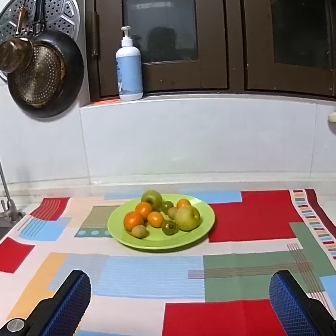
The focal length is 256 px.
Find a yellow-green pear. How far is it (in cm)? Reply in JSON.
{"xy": [188, 216], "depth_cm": 47.9}
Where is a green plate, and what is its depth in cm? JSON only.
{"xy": [200, 234], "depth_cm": 46.6}
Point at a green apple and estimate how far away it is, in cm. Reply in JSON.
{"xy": [151, 199], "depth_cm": 55.3}
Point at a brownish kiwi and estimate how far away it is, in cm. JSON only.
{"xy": [140, 230], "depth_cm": 47.8}
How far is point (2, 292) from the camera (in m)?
0.34
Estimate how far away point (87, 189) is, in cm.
64.6
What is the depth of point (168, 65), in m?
0.58
